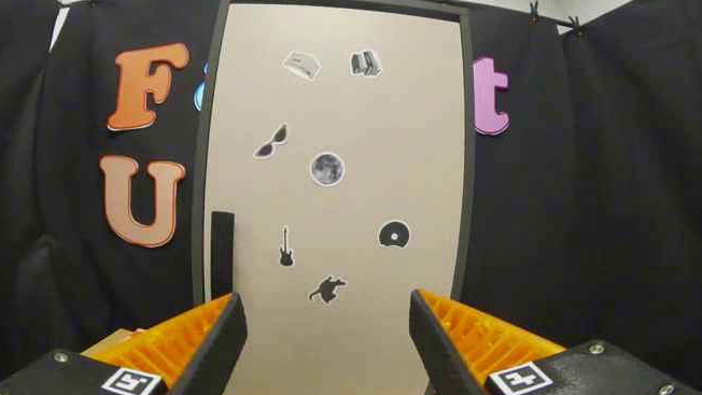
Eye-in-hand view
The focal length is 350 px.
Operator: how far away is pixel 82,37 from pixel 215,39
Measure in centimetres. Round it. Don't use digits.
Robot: Ninety-eight centimetres.
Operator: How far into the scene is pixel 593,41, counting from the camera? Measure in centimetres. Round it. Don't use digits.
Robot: Ninety-eight centimetres.
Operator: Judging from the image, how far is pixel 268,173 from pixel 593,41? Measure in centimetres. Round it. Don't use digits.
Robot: One hundred thirty-two centimetres.
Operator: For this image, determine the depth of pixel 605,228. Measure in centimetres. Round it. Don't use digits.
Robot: Ninety-seven centimetres.
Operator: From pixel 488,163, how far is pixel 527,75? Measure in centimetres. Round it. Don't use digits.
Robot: Forty centimetres.
